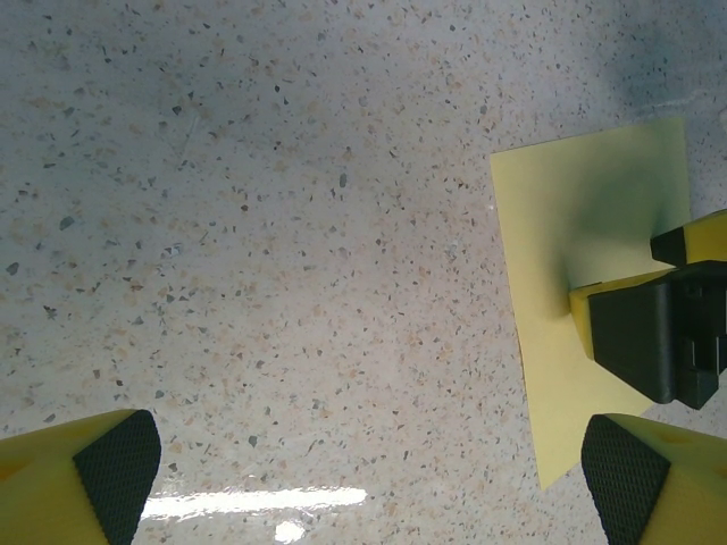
Less than 20 cm from the camera: is that where the sheet at (579, 216) is? Return JSON.
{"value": false}

how far between pixel (340, 362) and the sheet at (579, 216)
Report lengths in centimetres. Return JSON.
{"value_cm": 16.7}

Which one's further back, pixel (327, 170) or pixel (600, 355)? Return JSON.
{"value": "pixel (600, 355)"}

